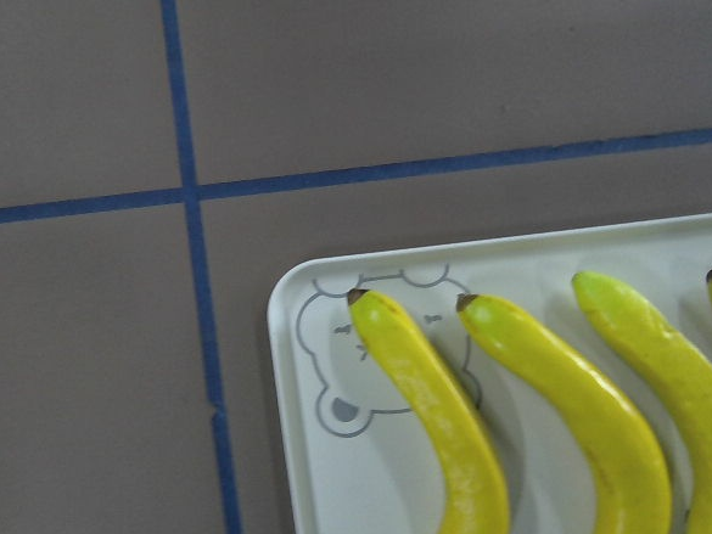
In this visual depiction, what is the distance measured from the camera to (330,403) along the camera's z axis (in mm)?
348

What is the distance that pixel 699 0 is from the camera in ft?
1.234

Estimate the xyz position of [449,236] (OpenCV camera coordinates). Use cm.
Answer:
(5.9, -1.9, 36.0)

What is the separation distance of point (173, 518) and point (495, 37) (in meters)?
0.365

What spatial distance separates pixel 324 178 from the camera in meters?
0.359

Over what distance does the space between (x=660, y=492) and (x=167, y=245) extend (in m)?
0.324

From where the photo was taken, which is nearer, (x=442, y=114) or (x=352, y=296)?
(x=352, y=296)

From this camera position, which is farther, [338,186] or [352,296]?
[338,186]

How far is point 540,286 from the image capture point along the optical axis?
1.175ft

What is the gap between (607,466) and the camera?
32.6 cm

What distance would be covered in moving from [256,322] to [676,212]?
277mm

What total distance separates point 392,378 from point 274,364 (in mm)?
75

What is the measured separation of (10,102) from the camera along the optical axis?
14.01 inches

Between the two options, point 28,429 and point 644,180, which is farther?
point 644,180

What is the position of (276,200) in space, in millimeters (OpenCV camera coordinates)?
(-50, -42, 357)

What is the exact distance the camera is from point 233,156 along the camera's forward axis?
1.176 feet

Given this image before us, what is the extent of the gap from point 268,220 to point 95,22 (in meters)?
0.171

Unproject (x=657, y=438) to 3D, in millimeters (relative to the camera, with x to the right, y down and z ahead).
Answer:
(188, 107, 354)

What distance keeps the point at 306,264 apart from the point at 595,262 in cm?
18.3

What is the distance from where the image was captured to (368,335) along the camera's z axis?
1.070ft

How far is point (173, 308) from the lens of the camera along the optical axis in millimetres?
350
